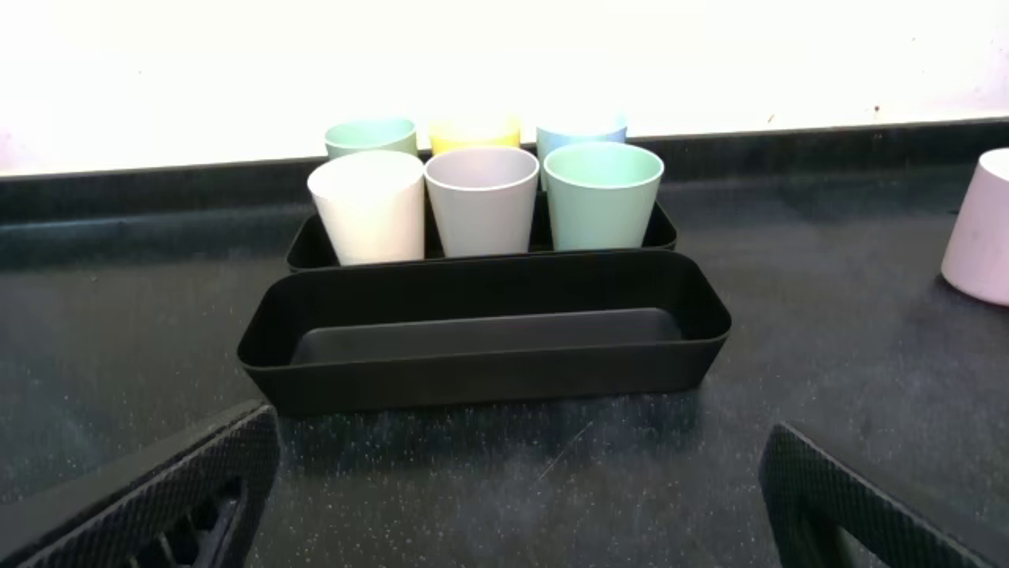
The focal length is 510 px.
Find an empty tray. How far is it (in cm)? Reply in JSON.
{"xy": [481, 338], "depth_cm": 33.3}
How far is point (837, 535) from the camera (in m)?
0.076
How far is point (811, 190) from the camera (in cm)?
49.3
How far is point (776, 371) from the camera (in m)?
0.296
